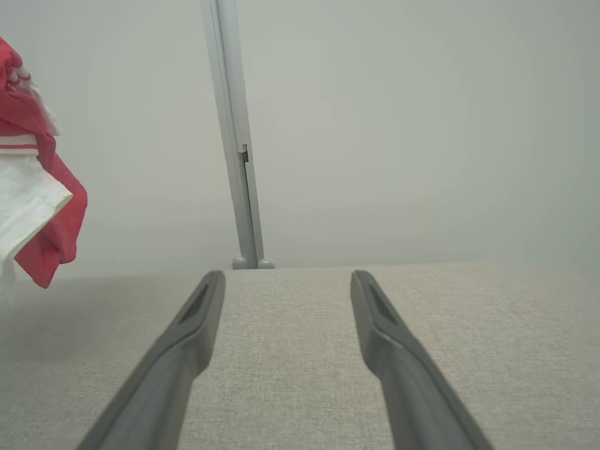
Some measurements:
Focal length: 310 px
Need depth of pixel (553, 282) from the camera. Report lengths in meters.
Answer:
0.370
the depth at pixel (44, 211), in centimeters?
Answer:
22.5
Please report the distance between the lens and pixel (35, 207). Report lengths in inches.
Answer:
8.8
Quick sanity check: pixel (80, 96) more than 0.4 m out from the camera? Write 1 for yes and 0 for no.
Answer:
1
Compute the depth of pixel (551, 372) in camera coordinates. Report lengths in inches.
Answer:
9.3
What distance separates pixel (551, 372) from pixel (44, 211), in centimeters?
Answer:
40.9
